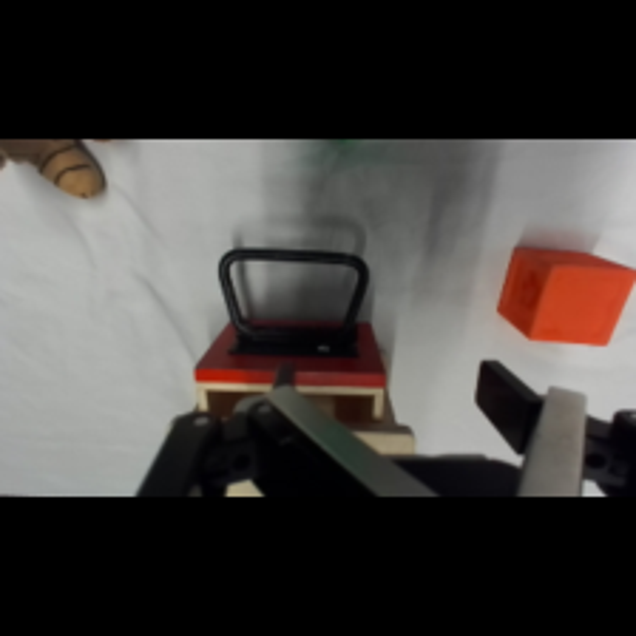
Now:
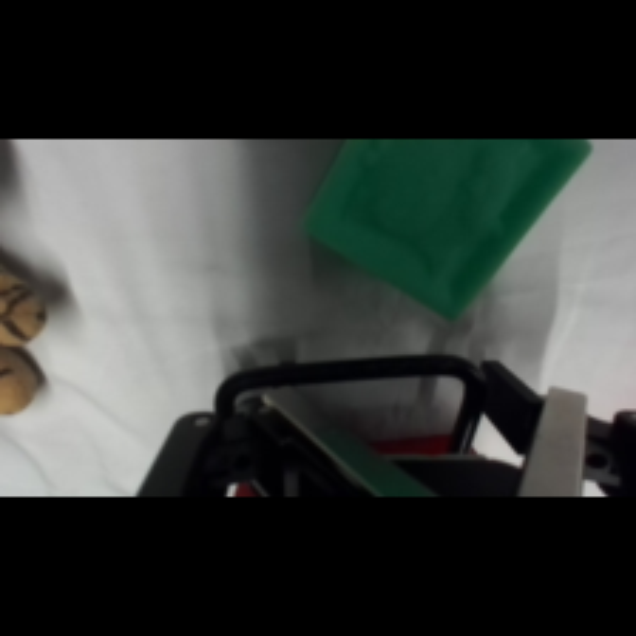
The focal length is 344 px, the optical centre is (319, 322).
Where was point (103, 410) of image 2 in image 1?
[139, 213]
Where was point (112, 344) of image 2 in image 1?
[153, 164]
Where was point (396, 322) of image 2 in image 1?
[332, 175]
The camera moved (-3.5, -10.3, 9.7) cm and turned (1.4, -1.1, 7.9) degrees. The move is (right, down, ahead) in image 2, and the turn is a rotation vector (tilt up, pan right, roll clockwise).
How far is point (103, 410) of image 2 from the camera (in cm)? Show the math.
Match in image 1: (139, 213)
Lens distortion: small
With the camera's turn undone = (139, 213) rotated by (-1.4, 1.1, -7.9) degrees = (136, 248)
Disparity in y = 248 - 410 = -162 px
Pixels from centre = 248 - 322 = -74 px
Depth = (focal length * move down - pixels from centre * move ahead) / disparity = (344 * (-10.3) - (-74) * 9.7) / (-162) = (-3543.2 - (-717.8)) / (-162) = -2825.4 / (-162) = 17.4 cm
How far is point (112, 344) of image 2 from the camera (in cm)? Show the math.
Match in image 1: (153, 164)
Lens distortion: small
With the camera's turn undone = (153, 164) rotated by (-1.4, 1.1, -7.9) degrees = (144, 199)
Disparity in y = 199 - 344 = -145 px
Pixels from centre = 199 - 322 = -123 px
Depth = (focal length * move down - pixels from centre * move ahead) / disparity = (344 * (-10.3) - (-123) * 9.7) / (-145) = (-3543.2 - (-1193.1)) / (-145) = -2350.1 / (-145) = 16.2 cm
